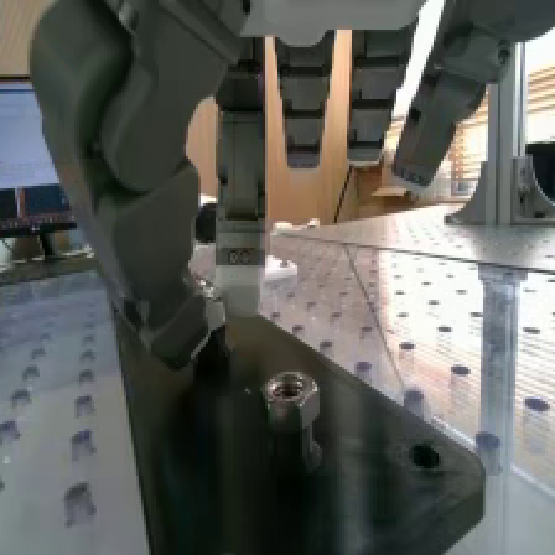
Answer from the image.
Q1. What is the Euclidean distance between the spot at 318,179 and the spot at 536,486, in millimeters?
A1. ~3247 millimeters

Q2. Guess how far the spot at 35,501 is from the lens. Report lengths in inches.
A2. Estimated at 3.5 inches.

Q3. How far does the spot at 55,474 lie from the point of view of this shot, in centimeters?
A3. Somewhere near 9.7 centimeters.

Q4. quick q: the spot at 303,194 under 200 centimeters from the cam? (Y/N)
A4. N.

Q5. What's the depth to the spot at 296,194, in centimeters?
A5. Its depth is about 312.2 centimeters.

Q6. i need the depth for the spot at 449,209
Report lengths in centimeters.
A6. The camera is 63.8 centimeters from the spot at 449,209.

